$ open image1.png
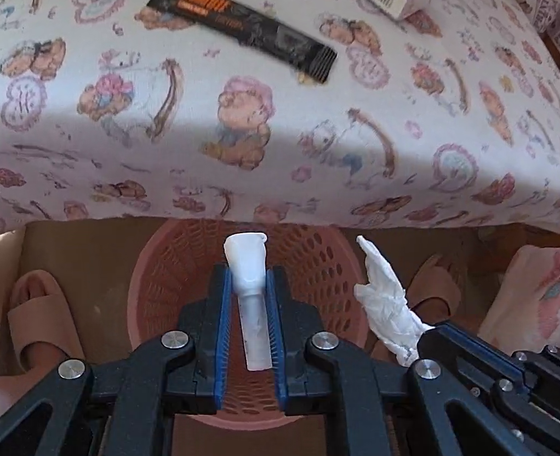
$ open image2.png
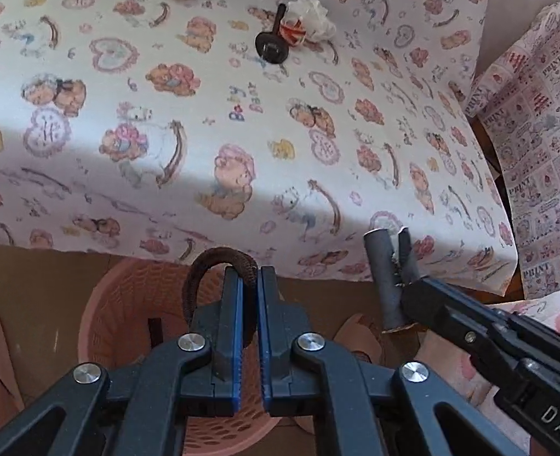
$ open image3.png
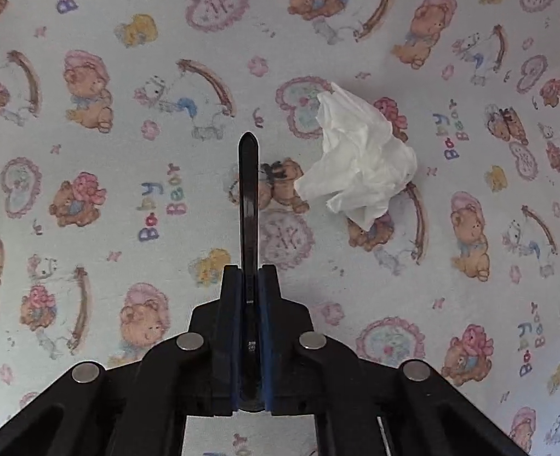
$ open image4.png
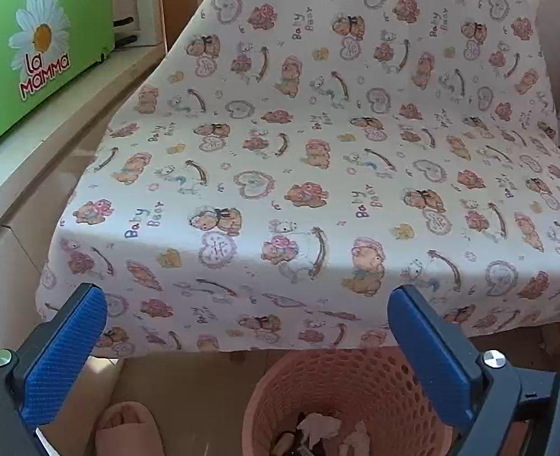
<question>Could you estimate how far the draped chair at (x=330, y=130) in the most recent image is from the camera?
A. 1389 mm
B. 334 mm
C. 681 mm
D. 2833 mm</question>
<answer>B.</answer>
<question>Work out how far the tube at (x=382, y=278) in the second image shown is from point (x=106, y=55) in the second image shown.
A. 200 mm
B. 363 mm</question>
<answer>A.</answer>
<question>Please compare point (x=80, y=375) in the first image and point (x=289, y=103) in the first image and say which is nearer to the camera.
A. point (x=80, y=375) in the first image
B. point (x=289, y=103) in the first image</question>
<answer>A.</answer>
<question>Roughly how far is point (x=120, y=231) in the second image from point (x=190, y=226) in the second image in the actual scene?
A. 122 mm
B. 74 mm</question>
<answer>B.</answer>
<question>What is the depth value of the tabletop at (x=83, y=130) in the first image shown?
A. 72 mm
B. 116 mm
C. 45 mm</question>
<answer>B.</answer>
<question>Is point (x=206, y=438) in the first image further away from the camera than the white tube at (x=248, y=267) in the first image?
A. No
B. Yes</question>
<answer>B.</answer>
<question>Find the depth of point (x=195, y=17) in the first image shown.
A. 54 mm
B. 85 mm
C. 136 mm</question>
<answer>C.</answer>
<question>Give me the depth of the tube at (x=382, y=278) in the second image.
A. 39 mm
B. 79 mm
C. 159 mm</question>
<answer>C.</answer>
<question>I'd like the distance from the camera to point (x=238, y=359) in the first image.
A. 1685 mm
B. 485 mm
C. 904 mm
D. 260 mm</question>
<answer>B.</answer>
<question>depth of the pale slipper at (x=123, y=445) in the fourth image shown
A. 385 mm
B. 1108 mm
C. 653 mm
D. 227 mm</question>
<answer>A.</answer>
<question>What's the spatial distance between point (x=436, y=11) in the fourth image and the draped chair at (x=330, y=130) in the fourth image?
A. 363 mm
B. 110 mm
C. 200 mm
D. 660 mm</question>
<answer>C.</answer>
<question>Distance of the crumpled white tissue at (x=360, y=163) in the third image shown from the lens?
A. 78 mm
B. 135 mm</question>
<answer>B.</answer>
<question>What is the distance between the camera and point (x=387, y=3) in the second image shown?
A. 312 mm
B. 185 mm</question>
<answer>A.</answer>
